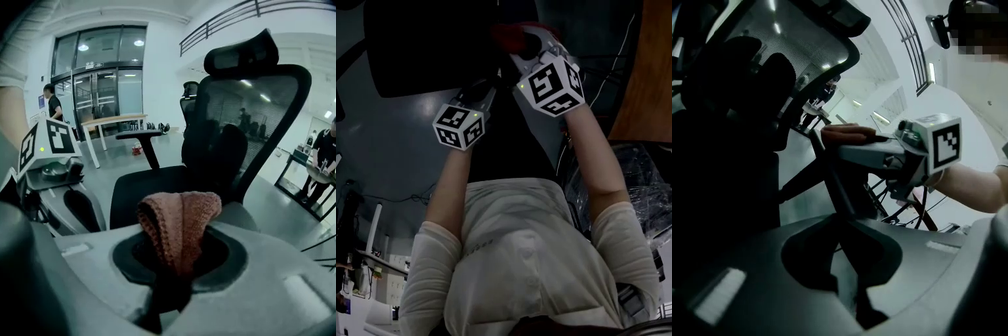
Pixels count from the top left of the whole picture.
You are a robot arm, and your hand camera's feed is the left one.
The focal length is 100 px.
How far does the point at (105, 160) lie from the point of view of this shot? 5.9 feet
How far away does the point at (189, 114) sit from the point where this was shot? 4.3 feet
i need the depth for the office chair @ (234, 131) 0.9 feet
